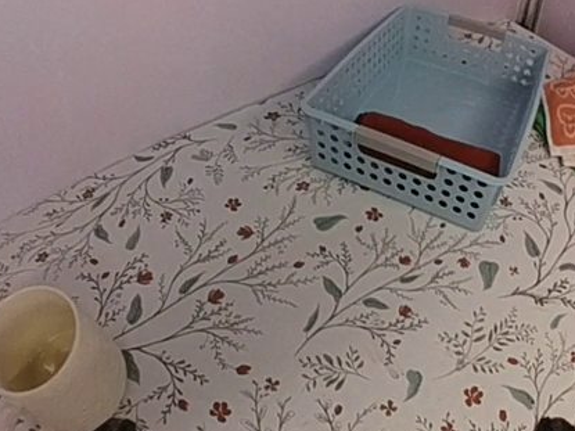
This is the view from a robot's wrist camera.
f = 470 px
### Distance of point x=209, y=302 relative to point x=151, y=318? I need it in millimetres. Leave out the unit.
54

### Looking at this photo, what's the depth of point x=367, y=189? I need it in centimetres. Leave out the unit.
48.1

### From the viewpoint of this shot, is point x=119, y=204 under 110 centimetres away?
Yep

